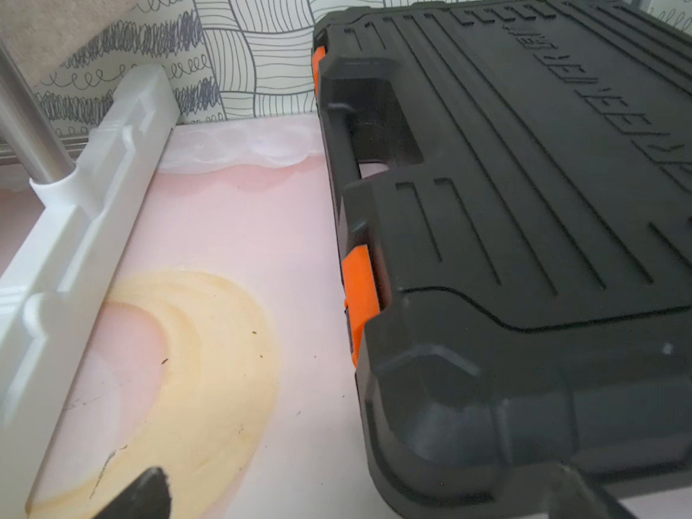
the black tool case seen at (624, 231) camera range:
15.4 centimetres
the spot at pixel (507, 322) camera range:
12.8 centimetres
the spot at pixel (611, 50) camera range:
27.7 centimetres
